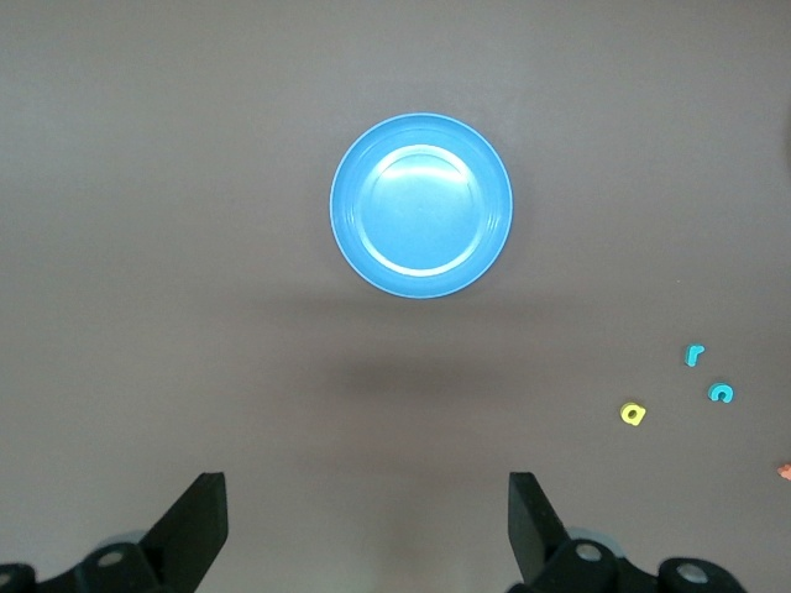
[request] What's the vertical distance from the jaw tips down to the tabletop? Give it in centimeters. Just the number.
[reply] 40.5
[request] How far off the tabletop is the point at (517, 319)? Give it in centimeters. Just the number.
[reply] 0.0
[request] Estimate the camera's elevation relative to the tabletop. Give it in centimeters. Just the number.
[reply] 55.2
